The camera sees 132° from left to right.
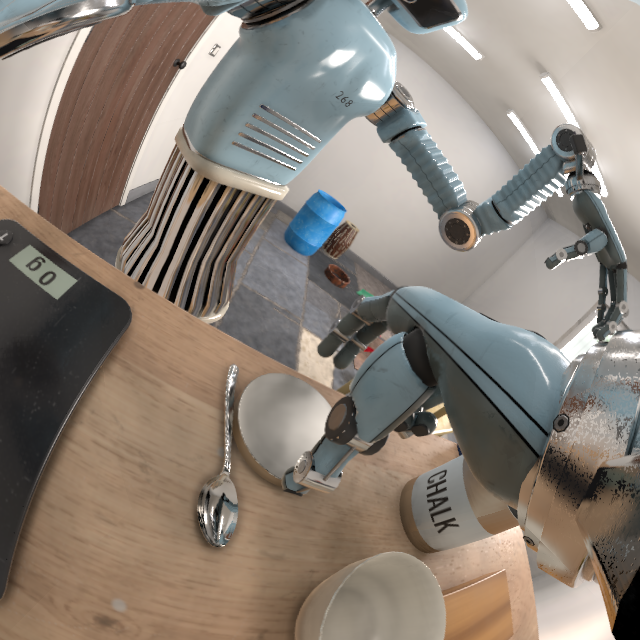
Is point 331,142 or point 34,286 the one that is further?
point 331,142

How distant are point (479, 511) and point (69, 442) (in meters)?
0.285

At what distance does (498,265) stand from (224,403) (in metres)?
4.479

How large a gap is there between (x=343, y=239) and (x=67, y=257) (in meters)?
3.049

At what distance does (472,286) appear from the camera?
3.832m

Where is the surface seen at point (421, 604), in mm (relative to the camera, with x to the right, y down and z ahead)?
(73, 205, 115)

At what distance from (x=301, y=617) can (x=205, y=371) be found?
0.597 ft

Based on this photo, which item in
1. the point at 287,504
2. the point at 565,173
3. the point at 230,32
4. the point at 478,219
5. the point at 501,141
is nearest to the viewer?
the point at 287,504

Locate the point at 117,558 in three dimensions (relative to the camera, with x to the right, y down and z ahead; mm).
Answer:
(-103, 121, 76)

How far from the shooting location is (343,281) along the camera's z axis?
9.620 feet

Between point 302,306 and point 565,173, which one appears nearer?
point 565,173

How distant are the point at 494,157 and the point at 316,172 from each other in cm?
231.9

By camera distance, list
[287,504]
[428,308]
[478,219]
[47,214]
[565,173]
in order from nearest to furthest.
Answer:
1. [428,308]
2. [287,504]
3. [565,173]
4. [478,219]
5. [47,214]

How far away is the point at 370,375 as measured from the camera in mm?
109

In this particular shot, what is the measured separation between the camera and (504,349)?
6.1 cm

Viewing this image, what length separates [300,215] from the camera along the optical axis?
2524mm

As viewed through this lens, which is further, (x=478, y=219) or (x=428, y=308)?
(x=478, y=219)

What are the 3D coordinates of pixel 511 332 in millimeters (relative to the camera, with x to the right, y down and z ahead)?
(54, 4, 66)

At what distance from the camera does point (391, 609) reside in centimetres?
12.1

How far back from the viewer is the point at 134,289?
198mm

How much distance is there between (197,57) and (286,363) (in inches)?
77.18

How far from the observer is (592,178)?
22.6cm

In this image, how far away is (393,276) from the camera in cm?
379.5
